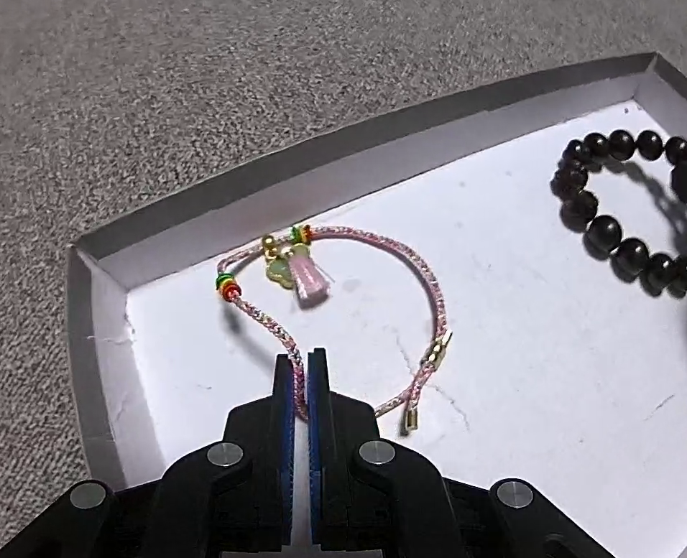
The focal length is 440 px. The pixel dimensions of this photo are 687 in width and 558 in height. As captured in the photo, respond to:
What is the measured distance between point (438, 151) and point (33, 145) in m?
0.189

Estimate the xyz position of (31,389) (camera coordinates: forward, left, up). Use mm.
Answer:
(122, 107, -40)

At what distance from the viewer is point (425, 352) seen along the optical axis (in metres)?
0.138

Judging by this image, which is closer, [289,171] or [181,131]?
[289,171]

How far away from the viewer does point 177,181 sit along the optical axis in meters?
0.165

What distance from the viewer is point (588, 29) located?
244mm

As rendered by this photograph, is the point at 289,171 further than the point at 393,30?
No

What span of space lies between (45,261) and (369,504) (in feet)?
0.491

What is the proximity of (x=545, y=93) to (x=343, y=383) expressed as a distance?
0.145 metres

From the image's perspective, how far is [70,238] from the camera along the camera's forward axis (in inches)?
5.95

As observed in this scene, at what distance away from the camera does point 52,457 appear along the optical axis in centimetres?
11.3

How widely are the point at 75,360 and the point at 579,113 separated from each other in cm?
23.2

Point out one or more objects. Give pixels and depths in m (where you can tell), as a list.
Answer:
- pink cord bracelet (430, 279)
- white tray (103, 358): 0.114 m
- bed (160, 35): 0.212 m

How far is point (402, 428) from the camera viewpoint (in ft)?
0.419

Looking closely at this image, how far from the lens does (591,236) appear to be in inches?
6.11

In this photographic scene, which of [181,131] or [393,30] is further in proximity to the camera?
[393,30]

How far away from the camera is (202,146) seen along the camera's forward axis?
173 millimetres

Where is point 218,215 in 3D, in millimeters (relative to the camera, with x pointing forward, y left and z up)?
(136, 40, 20)
